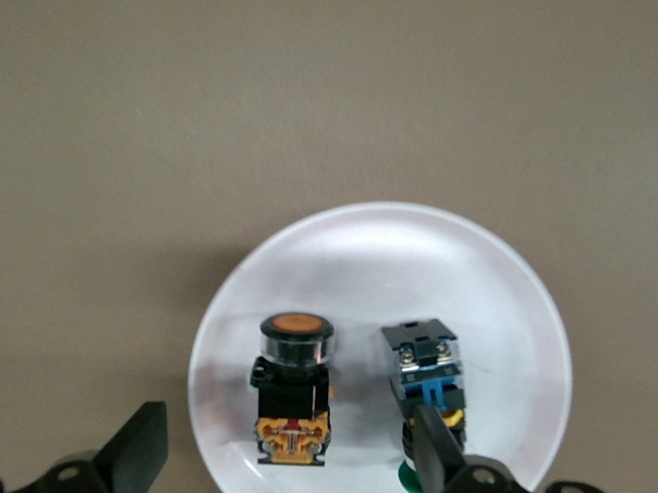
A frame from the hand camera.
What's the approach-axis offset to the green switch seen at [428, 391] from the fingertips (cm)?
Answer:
Roughly 2.2 cm ahead of the tips.
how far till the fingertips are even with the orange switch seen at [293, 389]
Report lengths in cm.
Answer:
About 2.4 cm, forward only.
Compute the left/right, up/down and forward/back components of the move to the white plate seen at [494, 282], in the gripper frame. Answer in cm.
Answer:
Go 9.6 cm to the right, 4.4 cm up and 4.9 cm forward.
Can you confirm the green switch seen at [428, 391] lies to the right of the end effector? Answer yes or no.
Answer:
yes
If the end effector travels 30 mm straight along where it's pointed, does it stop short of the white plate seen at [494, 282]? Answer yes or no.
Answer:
yes
